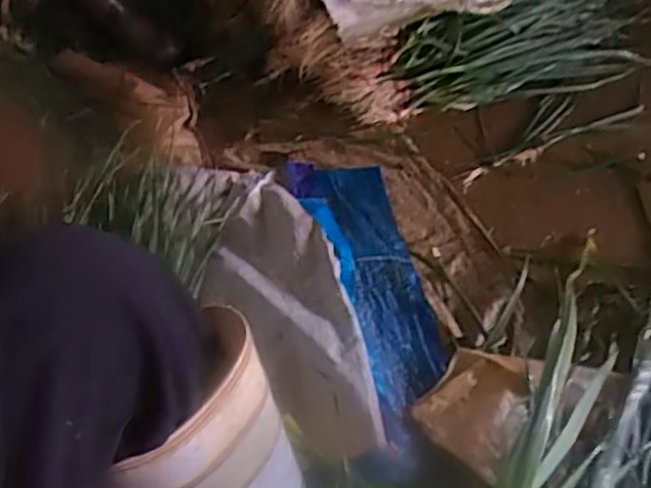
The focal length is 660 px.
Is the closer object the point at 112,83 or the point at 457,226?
the point at 457,226

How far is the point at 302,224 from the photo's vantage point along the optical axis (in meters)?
0.967

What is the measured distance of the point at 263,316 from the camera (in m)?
0.824

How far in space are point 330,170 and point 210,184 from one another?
213 millimetres

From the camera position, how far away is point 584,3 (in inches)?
51.28

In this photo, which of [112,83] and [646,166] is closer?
[646,166]

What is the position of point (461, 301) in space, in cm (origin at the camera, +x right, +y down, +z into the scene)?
(18.4, 7.8, 92.5)

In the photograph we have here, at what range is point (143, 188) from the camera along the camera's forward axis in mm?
990

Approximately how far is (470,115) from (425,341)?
0.531 m

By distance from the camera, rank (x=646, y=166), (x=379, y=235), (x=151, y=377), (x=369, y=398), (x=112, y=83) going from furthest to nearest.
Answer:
(x=112, y=83)
(x=646, y=166)
(x=379, y=235)
(x=369, y=398)
(x=151, y=377)

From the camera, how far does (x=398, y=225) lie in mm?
1032

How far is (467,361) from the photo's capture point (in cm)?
79.9

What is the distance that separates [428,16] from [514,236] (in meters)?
0.443

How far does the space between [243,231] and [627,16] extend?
35.82 inches

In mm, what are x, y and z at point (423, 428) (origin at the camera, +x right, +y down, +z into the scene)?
(106, 202, 742)

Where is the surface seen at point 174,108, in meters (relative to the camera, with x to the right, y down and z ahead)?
(-0.279, -0.252, 1.197)

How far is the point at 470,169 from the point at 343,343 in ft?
1.590

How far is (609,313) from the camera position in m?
0.912

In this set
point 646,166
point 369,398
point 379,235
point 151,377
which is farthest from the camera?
point 646,166

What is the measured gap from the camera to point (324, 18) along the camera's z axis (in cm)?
120.3

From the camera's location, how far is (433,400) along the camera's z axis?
2.486 feet

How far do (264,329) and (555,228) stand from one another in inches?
19.18
